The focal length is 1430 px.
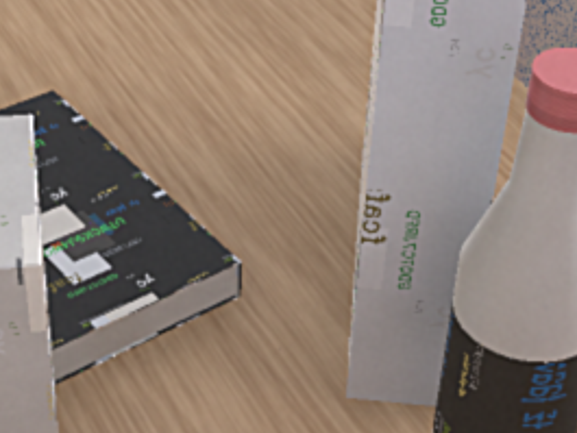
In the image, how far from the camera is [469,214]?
624mm

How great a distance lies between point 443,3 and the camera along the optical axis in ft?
1.836

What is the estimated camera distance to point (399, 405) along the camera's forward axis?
27.59 inches

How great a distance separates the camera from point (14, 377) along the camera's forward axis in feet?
1.756

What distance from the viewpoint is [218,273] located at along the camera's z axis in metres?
0.733

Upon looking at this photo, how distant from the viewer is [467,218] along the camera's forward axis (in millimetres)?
626

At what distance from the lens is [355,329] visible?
673mm

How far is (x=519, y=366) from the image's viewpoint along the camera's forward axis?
0.568 m
